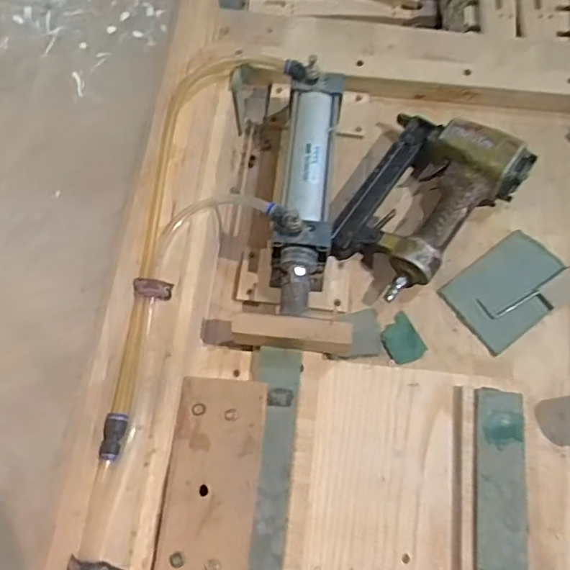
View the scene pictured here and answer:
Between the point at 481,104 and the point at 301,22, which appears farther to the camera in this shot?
the point at 301,22

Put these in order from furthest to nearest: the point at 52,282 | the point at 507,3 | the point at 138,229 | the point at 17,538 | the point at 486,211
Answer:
the point at 507,3, the point at 486,211, the point at 138,229, the point at 52,282, the point at 17,538

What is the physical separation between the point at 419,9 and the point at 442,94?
85.2cm

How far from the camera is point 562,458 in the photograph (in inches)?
21.48

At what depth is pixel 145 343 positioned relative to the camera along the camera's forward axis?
49.8 cm

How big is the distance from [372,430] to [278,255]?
0.670ft

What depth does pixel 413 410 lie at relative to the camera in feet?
1.812

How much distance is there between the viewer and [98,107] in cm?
50.9

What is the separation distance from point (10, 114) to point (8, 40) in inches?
3.57

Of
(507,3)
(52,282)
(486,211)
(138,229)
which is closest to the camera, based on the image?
(52,282)

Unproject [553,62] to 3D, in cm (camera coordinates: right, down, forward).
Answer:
(32.6, -27.0, 65.9)

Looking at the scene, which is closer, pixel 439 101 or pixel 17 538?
pixel 17 538

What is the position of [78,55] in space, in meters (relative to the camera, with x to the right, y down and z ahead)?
(-0.201, -0.224, 0.528)

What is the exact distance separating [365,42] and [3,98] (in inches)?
17.54

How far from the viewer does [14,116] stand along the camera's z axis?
504 millimetres

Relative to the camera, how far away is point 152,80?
1.717 feet

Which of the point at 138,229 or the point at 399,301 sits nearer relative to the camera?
the point at 138,229

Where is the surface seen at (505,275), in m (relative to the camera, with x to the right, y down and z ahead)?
(0.245, -0.011, 0.602)

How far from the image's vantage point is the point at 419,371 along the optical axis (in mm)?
561

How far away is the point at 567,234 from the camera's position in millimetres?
621

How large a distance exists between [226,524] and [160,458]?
0.259ft

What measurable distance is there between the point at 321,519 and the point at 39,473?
0.846 feet

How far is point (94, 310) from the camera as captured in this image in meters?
0.440
